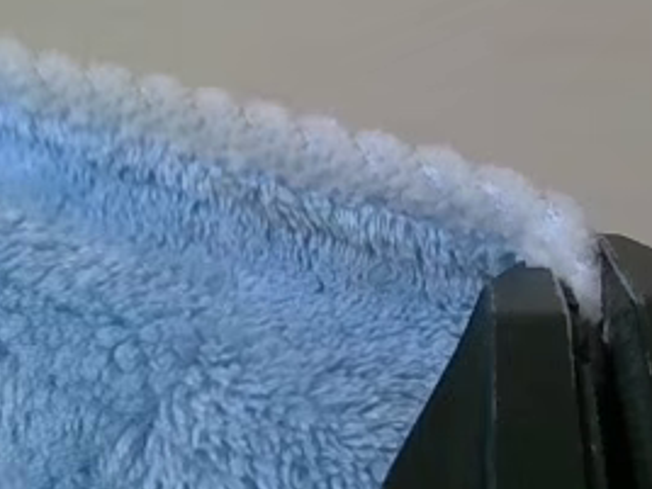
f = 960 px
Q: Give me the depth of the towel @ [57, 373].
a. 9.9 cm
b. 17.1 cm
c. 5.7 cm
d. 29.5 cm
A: a
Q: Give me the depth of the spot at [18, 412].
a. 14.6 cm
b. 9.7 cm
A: b
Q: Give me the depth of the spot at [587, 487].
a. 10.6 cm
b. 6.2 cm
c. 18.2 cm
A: b
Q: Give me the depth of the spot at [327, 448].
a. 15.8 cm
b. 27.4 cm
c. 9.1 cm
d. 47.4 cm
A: c
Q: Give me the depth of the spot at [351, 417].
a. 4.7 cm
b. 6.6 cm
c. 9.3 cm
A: c
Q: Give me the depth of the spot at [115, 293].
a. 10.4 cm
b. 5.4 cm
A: a
